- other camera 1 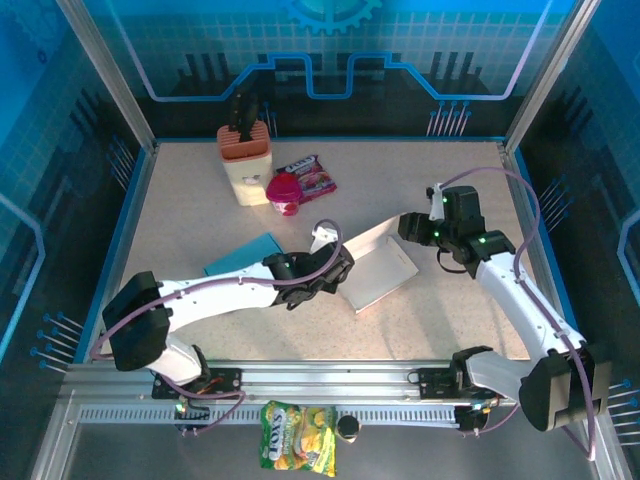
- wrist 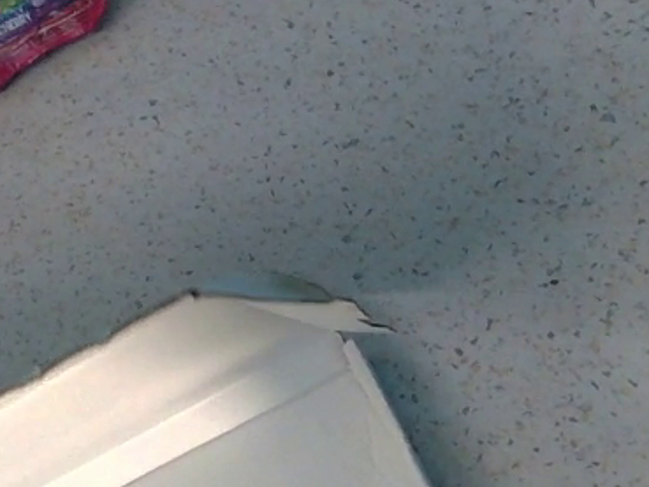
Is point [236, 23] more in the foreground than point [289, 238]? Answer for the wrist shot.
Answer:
no
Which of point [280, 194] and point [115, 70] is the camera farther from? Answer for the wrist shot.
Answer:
point [115, 70]
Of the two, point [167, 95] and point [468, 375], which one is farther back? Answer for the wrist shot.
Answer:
point [167, 95]
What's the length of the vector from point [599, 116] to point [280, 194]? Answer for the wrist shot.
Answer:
13.2 centimeters
